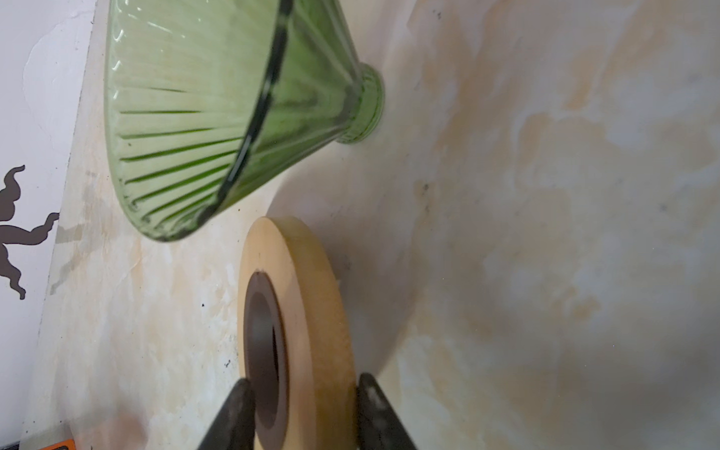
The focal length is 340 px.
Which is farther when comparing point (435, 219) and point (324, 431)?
point (435, 219)

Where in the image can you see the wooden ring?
[314,332]

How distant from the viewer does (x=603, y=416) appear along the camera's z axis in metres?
0.101

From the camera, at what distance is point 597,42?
0.097 metres

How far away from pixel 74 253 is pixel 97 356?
0.144 metres

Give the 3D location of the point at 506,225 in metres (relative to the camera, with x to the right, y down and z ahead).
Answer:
(0.042, 0.000, 0.110)

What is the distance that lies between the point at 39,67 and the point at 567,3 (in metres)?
0.557

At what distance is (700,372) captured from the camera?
0.299 ft

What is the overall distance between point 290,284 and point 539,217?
7.4 centimetres

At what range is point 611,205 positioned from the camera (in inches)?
3.83

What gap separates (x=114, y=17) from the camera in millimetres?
97

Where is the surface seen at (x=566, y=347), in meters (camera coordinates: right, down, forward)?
(0.054, 0.030, 0.104)

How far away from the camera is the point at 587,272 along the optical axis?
0.101 meters

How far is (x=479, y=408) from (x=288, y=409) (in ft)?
0.198

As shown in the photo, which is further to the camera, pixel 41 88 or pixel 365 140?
pixel 41 88

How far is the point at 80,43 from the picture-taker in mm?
375

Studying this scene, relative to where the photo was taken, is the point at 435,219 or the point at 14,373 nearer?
the point at 435,219

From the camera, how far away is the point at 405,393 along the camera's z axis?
0.131 m
